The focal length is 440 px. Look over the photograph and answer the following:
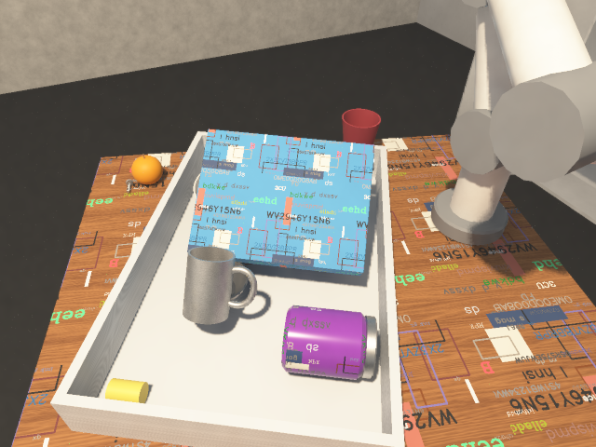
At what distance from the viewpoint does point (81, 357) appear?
546 mm

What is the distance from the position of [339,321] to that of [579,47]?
41.5 centimetres

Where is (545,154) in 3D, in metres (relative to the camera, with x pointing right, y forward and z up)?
(0.249, 0.443, 0.070)

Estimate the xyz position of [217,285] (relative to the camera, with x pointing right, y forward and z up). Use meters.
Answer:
(-0.108, 0.591, -0.083)

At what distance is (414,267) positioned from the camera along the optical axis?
2.516 feet

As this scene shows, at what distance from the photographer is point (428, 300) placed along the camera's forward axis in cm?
71.5

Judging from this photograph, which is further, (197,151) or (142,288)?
(197,151)

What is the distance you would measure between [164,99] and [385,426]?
2438 millimetres

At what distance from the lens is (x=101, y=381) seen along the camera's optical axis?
1.947 feet

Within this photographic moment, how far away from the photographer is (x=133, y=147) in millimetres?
2203

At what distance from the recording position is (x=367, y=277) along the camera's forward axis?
745 millimetres

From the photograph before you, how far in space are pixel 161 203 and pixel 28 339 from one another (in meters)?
0.962

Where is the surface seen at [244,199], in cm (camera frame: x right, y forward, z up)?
(-8.4, 68.9, 3.7)

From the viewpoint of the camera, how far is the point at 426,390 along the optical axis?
0.601 meters

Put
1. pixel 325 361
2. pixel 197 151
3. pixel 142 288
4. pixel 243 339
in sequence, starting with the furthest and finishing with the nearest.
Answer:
pixel 197 151 → pixel 142 288 → pixel 243 339 → pixel 325 361

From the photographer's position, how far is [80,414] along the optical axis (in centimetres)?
51.5

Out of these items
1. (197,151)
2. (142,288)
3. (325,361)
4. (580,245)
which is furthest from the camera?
(580,245)

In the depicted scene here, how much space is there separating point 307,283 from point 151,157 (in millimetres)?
429

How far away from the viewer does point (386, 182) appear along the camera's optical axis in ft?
2.694

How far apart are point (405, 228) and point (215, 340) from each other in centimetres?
41.2

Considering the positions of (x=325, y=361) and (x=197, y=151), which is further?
(x=197, y=151)

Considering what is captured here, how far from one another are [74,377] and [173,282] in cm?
22.8

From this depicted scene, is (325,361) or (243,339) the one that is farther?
(243,339)
